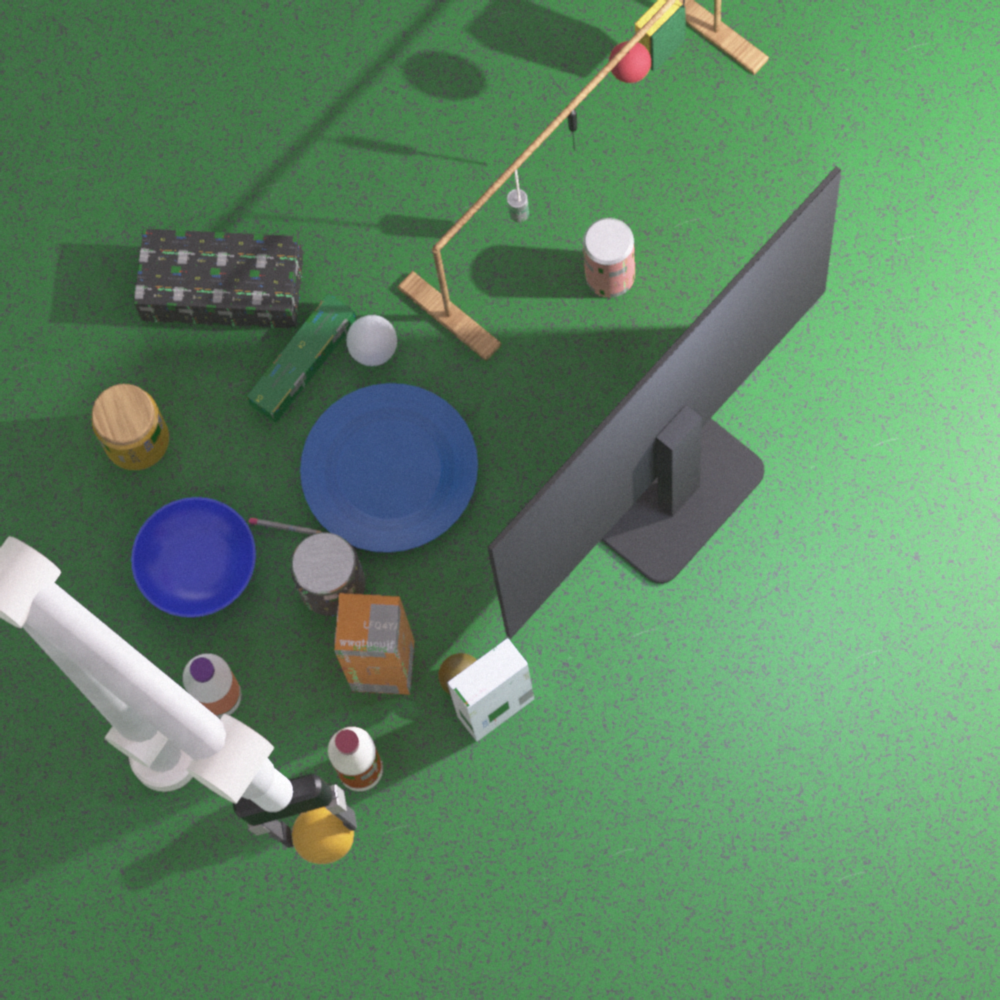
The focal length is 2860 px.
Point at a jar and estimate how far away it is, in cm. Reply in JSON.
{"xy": [130, 427], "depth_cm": 369.3}
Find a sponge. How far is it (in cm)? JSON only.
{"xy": [663, 32], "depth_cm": 375.5}
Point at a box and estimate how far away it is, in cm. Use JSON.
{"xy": [374, 643], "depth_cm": 348.1}
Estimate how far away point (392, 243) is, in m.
3.870
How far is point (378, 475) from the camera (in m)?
3.765
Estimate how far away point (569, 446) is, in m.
3.766
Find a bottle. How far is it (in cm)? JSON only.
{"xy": [212, 684], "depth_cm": 357.5}
